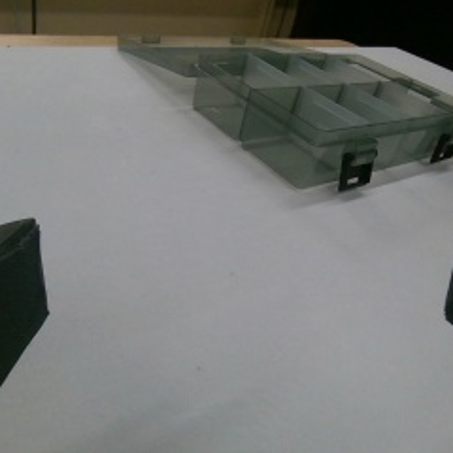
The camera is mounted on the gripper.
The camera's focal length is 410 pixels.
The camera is 132mm above the tabletop.
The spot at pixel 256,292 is 0mm above the tabletop.
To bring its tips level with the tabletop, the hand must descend 64mm.
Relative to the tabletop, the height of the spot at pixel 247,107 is 29mm.
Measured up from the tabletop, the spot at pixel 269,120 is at 31mm.
